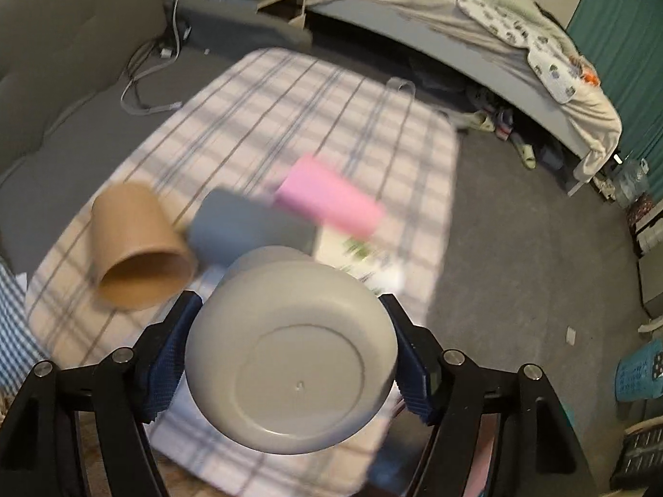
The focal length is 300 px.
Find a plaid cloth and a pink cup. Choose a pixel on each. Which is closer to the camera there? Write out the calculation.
Plaid cloth: at (318, 112), depth ≈ 41.7 cm
Pink cup: at (330, 201), depth ≈ 26.5 cm
Comparison: 26.5 < 41.7
Closer: pink cup
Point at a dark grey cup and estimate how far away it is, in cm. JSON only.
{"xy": [248, 230], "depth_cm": 23.1}
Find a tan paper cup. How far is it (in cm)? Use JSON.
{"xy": [137, 247], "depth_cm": 19.3}
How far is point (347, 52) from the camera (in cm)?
152.1
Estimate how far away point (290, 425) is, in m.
0.074
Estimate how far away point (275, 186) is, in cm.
33.9
